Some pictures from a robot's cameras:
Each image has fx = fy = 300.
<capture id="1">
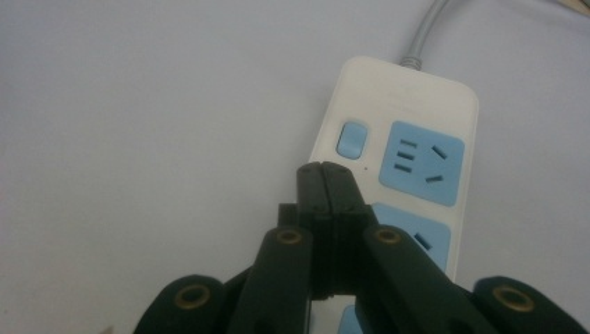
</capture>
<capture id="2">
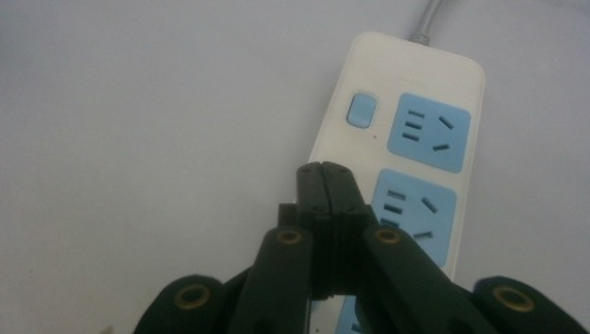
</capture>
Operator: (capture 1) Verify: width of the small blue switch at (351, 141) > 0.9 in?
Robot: No.
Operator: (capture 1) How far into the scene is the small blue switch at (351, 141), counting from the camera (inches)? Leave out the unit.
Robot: 5.5
